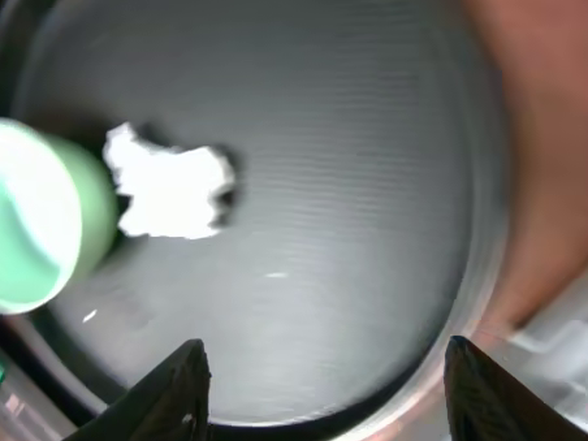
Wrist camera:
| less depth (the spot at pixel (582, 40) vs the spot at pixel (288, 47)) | The spot at pixel (582, 40). |
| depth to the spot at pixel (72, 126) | 310 mm. |
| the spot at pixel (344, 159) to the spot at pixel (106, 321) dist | 217 mm. |
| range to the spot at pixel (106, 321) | 326 mm. |
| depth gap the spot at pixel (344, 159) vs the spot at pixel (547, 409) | 182 mm. |
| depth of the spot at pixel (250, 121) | 262 mm. |
